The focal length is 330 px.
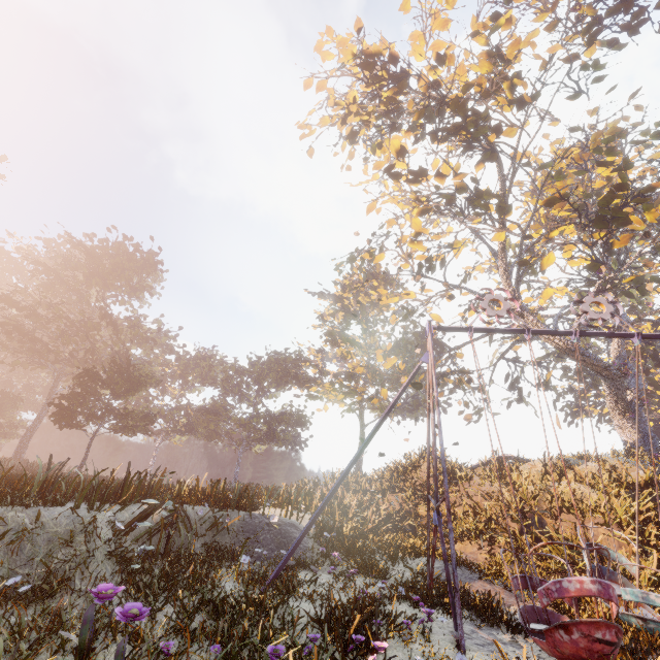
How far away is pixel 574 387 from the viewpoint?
47.6 m

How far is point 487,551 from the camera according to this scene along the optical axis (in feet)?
45.2

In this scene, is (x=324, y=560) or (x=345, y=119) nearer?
(x=324, y=560)

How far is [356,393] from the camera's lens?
40.9 meters

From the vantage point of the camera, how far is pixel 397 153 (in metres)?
19.8

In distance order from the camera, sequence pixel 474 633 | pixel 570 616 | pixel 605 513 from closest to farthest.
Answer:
pixel 474 633, pixel 570 616, pixel 605 513

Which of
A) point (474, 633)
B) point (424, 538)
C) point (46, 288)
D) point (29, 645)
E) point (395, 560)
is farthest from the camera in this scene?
point (46, 288)

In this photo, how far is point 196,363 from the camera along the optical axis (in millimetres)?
49750

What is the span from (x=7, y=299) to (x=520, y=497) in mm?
42184

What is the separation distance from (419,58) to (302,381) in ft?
105

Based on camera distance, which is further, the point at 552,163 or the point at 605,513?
the point at 552,163

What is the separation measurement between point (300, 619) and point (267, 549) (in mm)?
4989

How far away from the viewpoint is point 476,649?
503 cm

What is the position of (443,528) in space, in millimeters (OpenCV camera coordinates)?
(5719, 9963, 16562)

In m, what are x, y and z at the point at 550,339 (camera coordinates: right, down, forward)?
(12.99, 0.58, 19.47)

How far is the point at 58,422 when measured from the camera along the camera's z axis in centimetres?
2378

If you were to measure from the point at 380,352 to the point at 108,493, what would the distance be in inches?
627

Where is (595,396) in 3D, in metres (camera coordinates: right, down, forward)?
(27.01, 6.76, 33.56)

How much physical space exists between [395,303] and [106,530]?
45.4 meters

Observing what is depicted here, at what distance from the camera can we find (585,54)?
13852 mm

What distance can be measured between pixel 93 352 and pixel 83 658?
119 ft

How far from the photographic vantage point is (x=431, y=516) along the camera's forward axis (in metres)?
16.9
